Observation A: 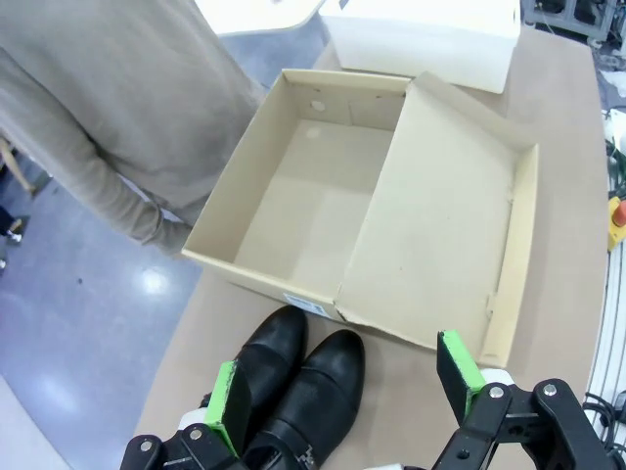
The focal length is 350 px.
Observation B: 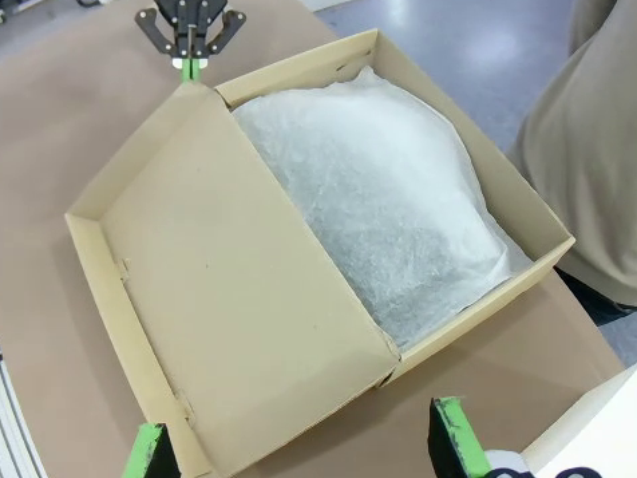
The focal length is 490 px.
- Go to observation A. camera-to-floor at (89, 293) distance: 1.66 metres.
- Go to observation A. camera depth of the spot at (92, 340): 1.55 metres.
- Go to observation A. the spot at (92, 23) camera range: 0.33 metres.
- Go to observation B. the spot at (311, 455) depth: 0.42 metres.
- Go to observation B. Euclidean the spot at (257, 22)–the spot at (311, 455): 0.61 metres.
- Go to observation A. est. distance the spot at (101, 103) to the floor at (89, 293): 1.63 metres.
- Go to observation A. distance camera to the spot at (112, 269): 1.68 metres.
